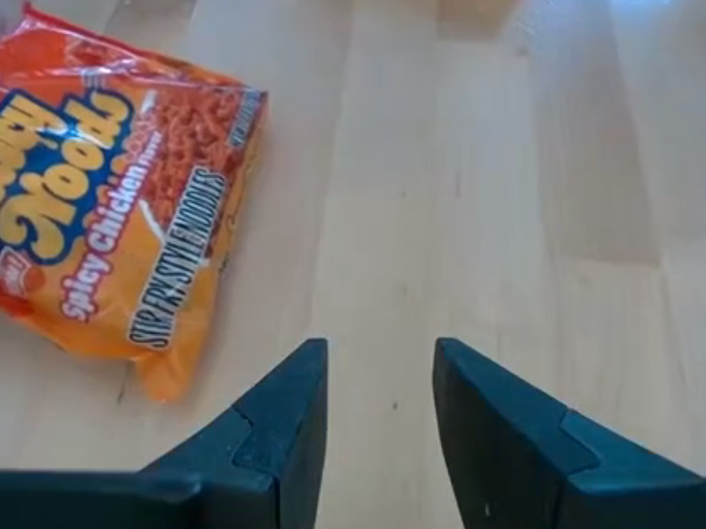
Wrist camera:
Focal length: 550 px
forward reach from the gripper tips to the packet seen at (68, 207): 0.087 meters
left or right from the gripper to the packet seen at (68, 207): left
